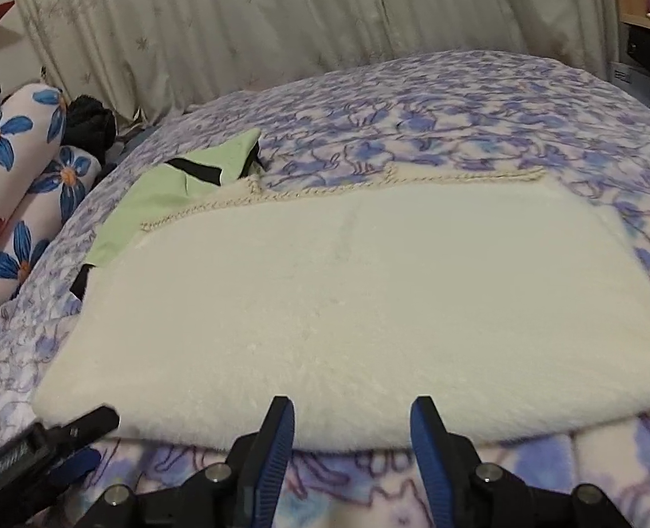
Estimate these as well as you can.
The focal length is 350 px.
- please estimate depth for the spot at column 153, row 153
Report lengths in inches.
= 36
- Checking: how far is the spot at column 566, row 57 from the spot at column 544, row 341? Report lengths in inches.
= 50
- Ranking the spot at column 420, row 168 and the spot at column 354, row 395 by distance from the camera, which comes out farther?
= spot at column 420, row 168
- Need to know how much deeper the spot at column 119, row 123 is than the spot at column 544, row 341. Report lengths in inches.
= 42
